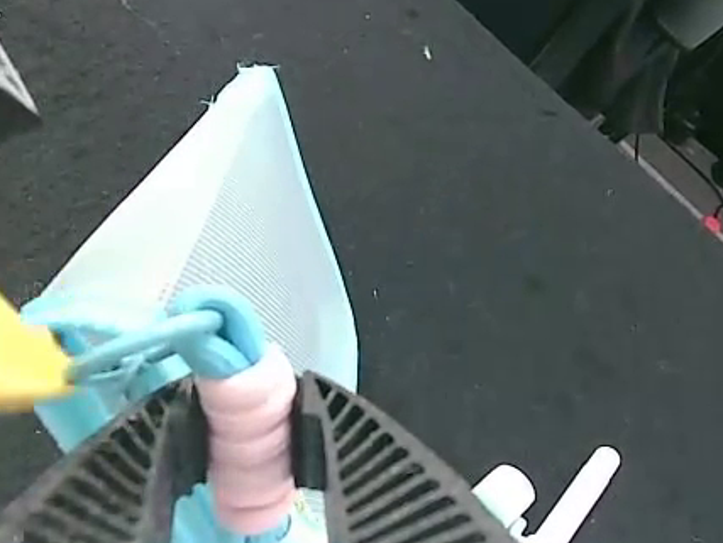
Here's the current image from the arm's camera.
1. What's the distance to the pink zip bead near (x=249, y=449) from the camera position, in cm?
approximately 13 cm
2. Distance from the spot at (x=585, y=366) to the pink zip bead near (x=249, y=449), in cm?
approximately 28 cm
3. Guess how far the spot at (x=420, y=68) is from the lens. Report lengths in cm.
approximately 44 cm
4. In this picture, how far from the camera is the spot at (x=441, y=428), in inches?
approximately 13 in
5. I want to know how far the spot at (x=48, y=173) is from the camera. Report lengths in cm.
approximately 33 cm
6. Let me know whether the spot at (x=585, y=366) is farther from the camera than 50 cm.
no
